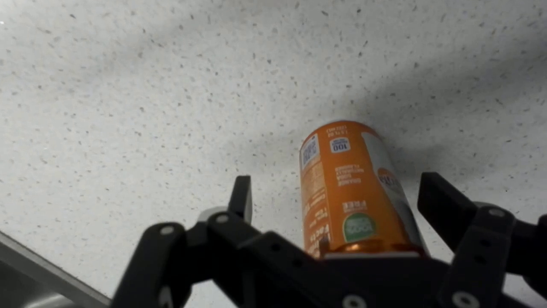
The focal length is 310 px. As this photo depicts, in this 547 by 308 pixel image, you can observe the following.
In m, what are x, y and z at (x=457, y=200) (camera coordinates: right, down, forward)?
(0.074, 0.021, 0.128)

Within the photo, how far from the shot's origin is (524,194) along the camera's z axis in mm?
237

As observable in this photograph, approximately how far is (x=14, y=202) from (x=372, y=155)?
0.925ft

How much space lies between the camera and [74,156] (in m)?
0.23

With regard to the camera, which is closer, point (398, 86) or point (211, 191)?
point (398, 86)

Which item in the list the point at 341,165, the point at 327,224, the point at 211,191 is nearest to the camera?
the point at 327,224

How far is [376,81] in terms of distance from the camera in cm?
18.5

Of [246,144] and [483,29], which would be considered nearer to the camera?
[483,29]

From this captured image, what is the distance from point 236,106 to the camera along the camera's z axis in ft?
0.65

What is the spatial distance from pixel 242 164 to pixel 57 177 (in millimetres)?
143

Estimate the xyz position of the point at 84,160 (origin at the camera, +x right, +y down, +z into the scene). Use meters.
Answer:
(-0.139, 0.007, 0.227)

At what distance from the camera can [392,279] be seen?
0.277 feet

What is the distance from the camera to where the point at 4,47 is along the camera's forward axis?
0.582ft

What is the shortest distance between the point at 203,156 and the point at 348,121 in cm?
10.3

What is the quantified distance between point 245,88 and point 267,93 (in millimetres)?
14

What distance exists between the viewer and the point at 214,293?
336mm

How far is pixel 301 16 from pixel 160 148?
129 mm

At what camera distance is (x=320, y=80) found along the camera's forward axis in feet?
0.61

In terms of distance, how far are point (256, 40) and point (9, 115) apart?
0.561 feet

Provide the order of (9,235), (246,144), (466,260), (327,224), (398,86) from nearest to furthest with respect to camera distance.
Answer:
(466,260)
(327,224)
(398,86)
(246,144)
(9,235)

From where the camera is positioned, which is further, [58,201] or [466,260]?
[58,201]

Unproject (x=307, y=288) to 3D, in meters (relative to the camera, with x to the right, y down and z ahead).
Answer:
(0.007, 0.032, 0.073)

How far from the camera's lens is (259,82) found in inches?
7.36
